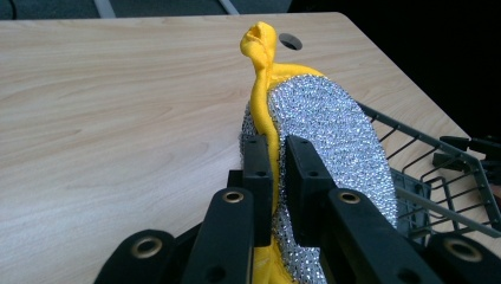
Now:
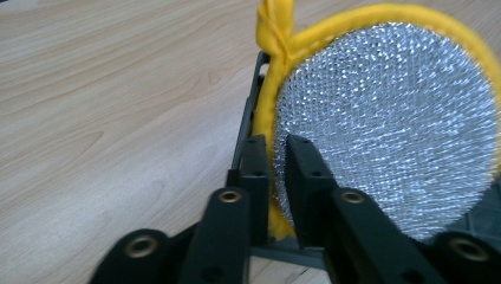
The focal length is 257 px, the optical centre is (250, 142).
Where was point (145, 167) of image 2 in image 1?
[197, 134]
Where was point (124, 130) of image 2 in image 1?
[185, 110]
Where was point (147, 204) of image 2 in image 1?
[196, 155]
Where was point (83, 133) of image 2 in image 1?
[158, 105]
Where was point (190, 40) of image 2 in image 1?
[230, 69]
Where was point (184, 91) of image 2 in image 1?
[224, 97]
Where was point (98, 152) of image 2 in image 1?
[167, 118]
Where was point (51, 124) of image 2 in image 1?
[138, 95]
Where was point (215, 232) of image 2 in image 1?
on the gripper
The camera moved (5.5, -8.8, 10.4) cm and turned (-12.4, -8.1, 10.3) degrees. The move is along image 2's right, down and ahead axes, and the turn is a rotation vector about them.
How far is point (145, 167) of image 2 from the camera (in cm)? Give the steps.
Same point in image 1: (197, 134)
Lens distortion: small
Corrected for the turn = (197, 134) rotated by (12.4, 8.1, -10.3) degrees = (227, 85)
Disparity in x = 227 - 145 = 82 px
Pixels from centre = 227 - 250 = -23 px
Depth = (focal length * move right - pixels from centre * move ahead) / disparity = (257 * 5.5 - (-23) * 10.4) / 82 = (1413.5 - (-239.2)) / 82 = 1652.7 / 82 = 20.2 cm
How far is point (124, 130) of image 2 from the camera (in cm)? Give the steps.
Same point in image 1: (185, 110)
Lens distortion: small
Corrected for the turn = (185, 110) rotated by (12.4, 8.1, -10.3) degrees = (211, 62)
Disparity in x = 211 - 124 = 87 px
Pixels from centre = 211 - 250 = -39 px
Depth = (focal length * move right - pixels from centre * move ahead) / disparity = (257 * 5.5 - (-39) * 10.4) / 87 = (1413.5 - (-405.6)) / 87 = 1819.1 / 87 = 20.9 cm
